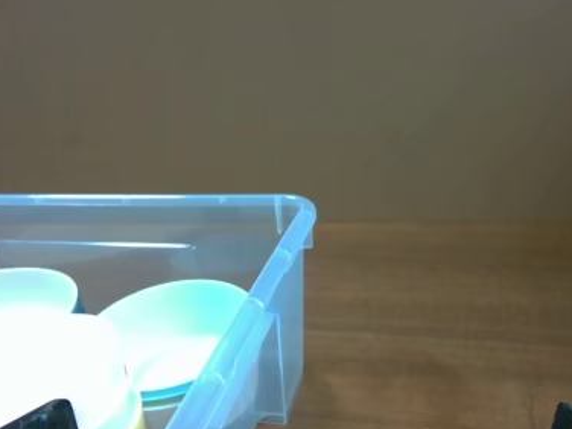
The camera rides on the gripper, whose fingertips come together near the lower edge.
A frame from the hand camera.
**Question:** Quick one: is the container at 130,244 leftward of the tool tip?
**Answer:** Yes.

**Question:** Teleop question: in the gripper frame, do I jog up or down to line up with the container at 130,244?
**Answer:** Down.

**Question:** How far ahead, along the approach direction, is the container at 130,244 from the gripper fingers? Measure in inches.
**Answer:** 11.1 in.

